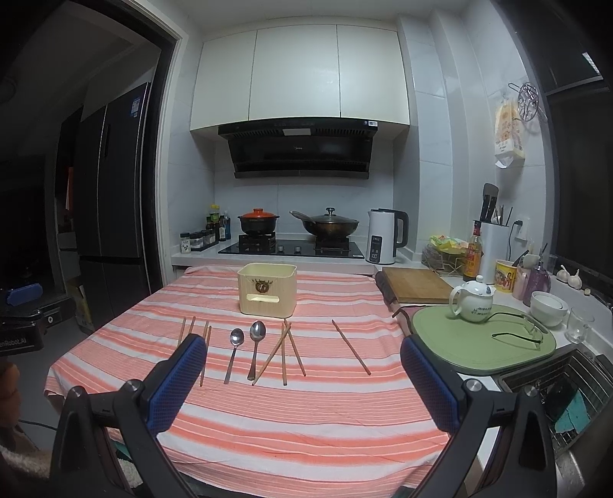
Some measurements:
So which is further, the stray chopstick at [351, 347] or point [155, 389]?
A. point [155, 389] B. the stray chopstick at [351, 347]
B

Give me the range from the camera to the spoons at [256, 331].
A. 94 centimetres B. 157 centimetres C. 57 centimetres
C

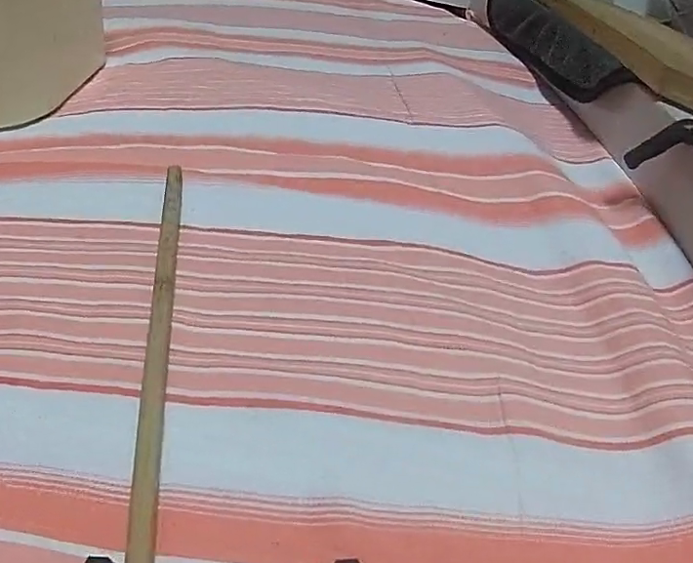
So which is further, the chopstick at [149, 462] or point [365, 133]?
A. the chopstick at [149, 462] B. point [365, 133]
B

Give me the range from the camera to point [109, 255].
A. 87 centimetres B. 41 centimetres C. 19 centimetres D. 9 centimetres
C

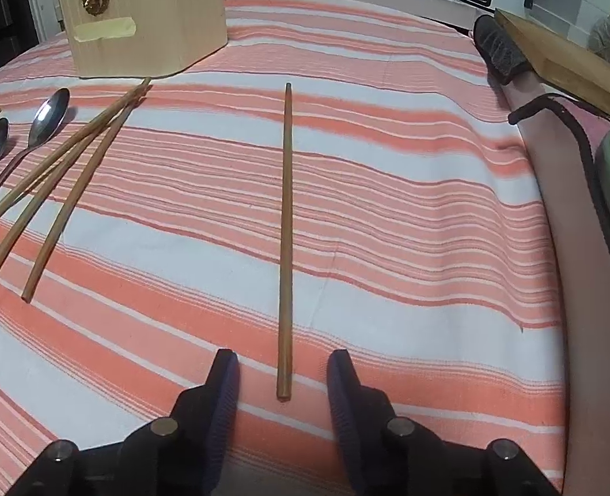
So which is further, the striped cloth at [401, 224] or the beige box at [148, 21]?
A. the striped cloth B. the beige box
B

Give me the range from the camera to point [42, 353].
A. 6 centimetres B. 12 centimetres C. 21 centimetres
B

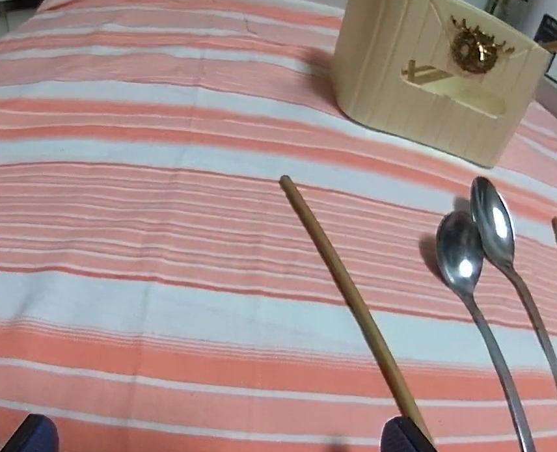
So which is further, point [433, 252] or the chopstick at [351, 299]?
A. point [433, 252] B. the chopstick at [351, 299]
A

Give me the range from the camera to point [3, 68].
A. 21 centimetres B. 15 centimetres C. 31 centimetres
C

